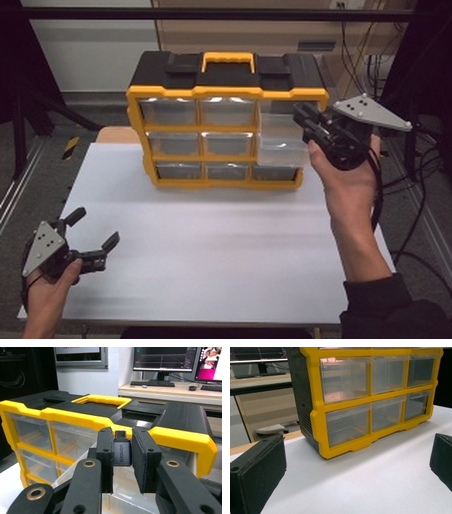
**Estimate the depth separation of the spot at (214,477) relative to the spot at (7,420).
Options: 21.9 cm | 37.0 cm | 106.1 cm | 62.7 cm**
106.1 cm

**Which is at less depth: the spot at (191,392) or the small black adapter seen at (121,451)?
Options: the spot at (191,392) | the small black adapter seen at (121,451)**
the small black adapter seen at (121,451)

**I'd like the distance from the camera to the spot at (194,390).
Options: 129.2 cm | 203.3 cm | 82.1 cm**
129.2 cm

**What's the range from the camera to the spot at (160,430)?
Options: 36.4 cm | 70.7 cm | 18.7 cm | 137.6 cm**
18.7 cm

